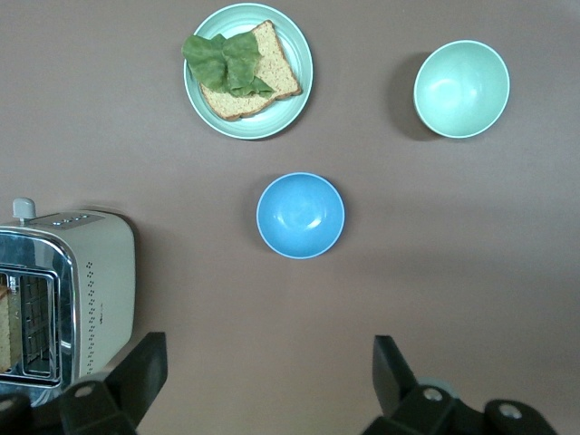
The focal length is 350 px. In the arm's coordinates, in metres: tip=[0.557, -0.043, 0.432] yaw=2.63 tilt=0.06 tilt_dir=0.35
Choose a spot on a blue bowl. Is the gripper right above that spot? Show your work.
Blue bowl: at (301, 207)
Going straight down, the gripper lands at: (296, 224)
Error right in the image ≈ 0.008 m
Error up in the image ≈ 0.029 m
Image right, in the arm's axes = (cos(yaw), sin(yaw)) = (cos(2.63), sin(2.63)) = (-0.872, 0.490)
Image up, in the arm's axes = (-sin(yaw), cos(yaw)) = (-0.490, -0.872)
Move = error right * image right + error up * image up = 0.008 * (-0.872, 0.490) + 0.029 * (-0.490, -0.872) = (-0.021, -0.021) m
Goal = tip + move = (0.557, -0.043) + (-0.021, -0.021) = (0.536, -0.064) m
Length of the move = sqrt((-0.021)^2 + (-0.021)^2) = 0.030 m
Lined up (within 0.02 m)? 0.030 >= 0.02, so no
